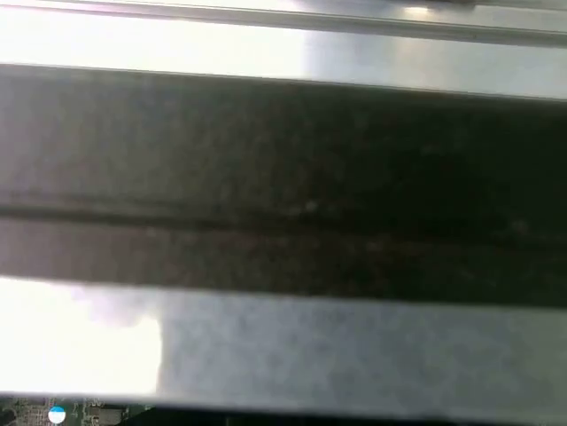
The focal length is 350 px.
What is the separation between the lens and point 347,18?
0.200 meters

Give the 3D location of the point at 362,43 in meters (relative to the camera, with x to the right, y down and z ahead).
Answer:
(0.047, -0.099, 0.200)

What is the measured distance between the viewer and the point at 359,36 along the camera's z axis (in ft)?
0.657

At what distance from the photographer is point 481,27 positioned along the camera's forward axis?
0.660 feet

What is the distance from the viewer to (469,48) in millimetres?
202

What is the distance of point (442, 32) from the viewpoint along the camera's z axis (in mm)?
202

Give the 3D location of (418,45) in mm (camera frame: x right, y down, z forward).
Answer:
(79, -98, 201)

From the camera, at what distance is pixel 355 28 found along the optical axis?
0.658ft

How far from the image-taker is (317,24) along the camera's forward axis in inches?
7.90

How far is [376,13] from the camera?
0.201m

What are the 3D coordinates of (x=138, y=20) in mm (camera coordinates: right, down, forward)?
(-81, -111, 197)

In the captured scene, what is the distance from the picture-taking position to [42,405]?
0.536 feet
